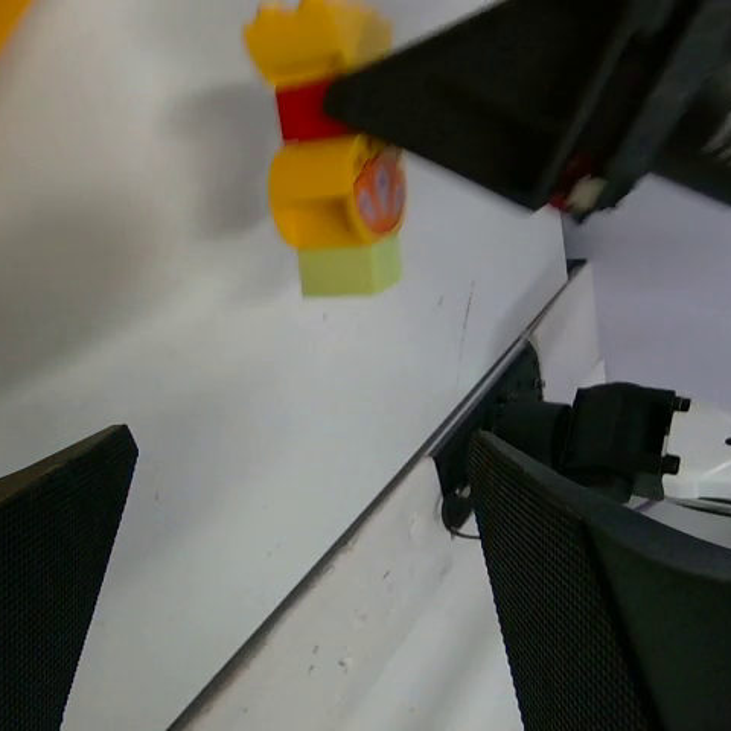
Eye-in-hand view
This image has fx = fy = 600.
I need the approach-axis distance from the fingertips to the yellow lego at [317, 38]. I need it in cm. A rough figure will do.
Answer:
13
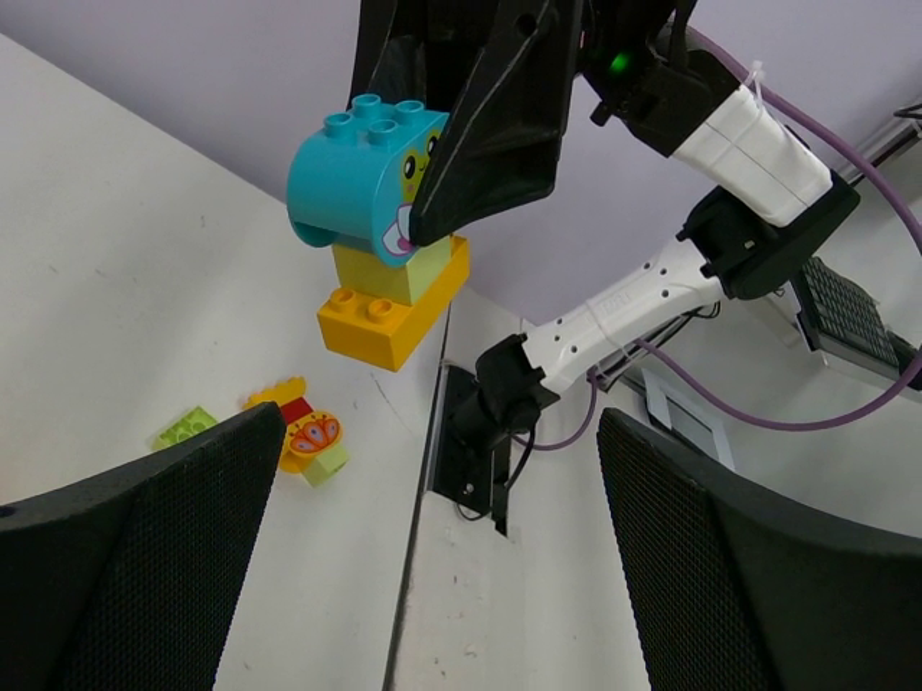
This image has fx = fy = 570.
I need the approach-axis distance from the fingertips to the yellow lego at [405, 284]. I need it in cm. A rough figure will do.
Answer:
6
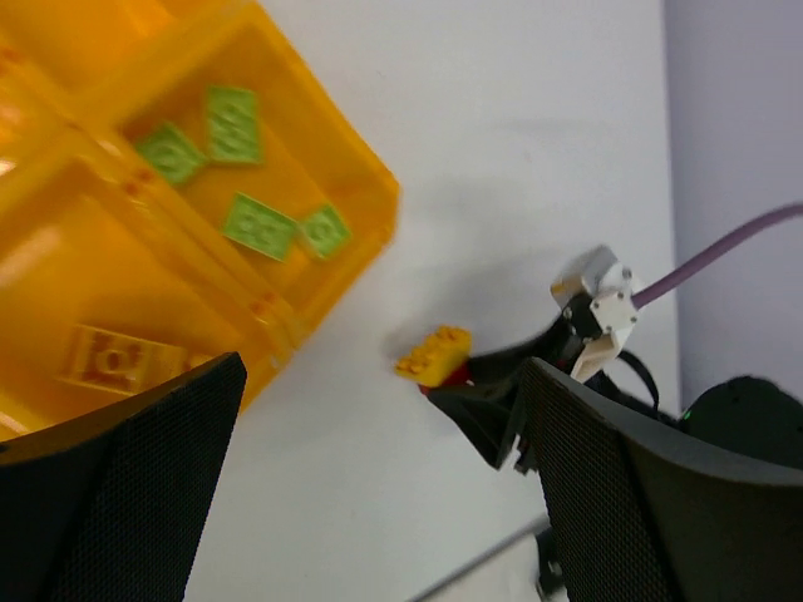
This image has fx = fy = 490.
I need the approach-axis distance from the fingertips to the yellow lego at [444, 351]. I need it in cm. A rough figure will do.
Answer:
13
